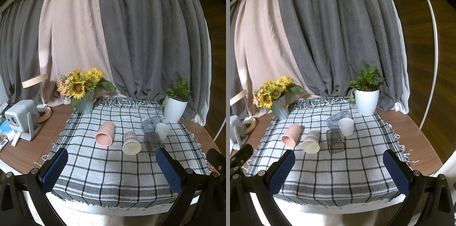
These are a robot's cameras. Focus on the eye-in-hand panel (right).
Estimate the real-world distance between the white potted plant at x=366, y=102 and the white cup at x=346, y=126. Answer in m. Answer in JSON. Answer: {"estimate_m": 0.193}
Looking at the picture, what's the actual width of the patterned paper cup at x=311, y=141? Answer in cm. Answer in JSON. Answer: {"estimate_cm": 6.3}
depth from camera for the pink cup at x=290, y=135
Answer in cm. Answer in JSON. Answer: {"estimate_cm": 43.4}
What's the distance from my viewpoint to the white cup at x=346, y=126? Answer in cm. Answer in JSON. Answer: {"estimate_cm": 45.7}
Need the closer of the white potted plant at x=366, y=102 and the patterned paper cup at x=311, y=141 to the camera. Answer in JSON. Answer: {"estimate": "patterned paper cup"}
